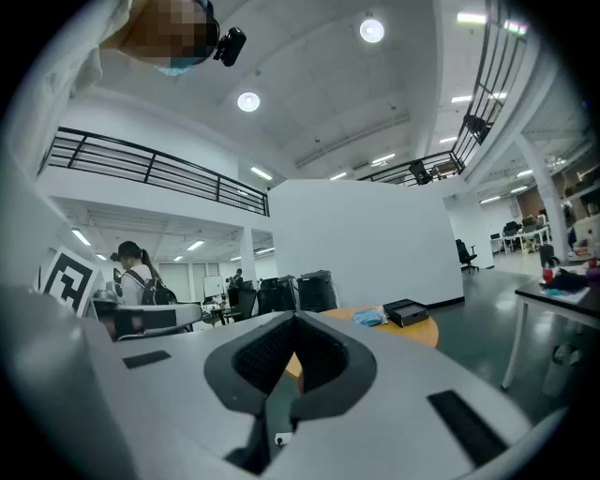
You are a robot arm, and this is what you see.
pixel of the black box:
column 407, row 311
blue packet pixel:
column 369, row 318
the spot at pixel column 271, row 135 distance to camera (m):
4.35
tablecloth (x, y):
can't see any tablecloth
distance from the spot at pixel column 170, row 253 to the spot at pixel column 219, row 282 (m):
2.22
